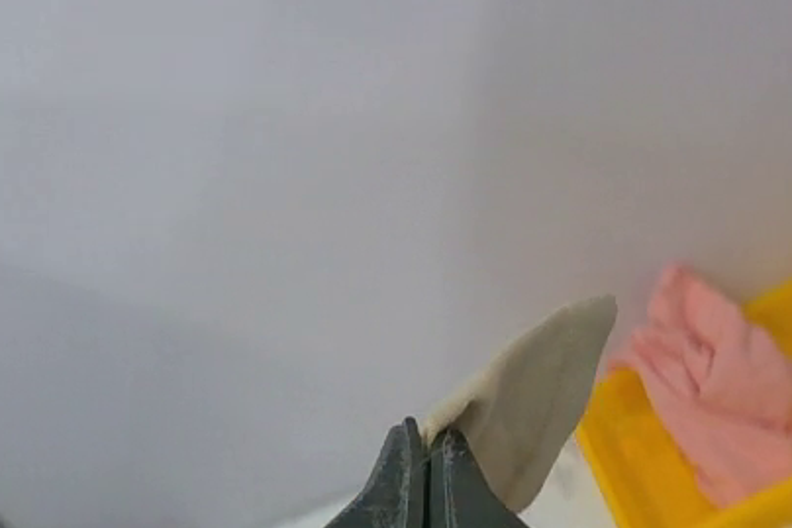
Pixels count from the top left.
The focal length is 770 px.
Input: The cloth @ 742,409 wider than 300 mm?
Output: No.
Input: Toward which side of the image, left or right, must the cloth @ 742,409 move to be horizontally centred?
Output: Left.
